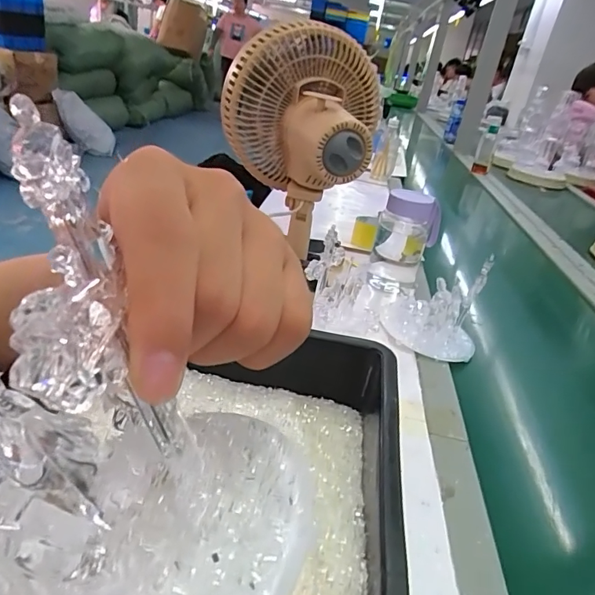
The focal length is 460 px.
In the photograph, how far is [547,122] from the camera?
174.8 centimetres

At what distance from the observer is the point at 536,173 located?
180.7cm

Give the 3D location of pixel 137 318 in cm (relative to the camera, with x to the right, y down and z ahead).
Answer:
(-4.1, 0.5, 11.6)

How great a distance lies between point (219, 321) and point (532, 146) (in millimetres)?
2091

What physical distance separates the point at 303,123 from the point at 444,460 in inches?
16.87

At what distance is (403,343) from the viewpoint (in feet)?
1.924

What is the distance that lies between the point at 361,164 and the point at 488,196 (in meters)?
1.387

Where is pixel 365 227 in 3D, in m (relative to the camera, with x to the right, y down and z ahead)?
(0.129, -0.132, 0.869)

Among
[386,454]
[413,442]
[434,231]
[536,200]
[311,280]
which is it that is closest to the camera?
[386,454]

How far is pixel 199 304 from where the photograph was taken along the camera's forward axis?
0.130 metres

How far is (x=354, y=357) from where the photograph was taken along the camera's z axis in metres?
0.405

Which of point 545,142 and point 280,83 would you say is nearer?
point 280,83

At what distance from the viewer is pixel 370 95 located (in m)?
0.668

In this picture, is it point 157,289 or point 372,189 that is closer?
point 157,289

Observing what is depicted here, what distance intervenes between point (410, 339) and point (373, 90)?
35.8 centimetres

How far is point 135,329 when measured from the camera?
11.6 centimetres

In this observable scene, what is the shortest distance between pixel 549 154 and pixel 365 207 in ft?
3.745

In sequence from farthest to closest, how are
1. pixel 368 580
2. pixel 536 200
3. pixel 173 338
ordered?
pixel 536 200, pixel 368 580, pixel 173 338

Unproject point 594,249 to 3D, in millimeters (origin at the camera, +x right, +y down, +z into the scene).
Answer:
(693, -111, 1077)

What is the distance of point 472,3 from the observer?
234.3 cm

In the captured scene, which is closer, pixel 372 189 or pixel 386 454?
pixel 386 454

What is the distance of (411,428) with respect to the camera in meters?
0.453

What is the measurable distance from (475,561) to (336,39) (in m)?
0.599
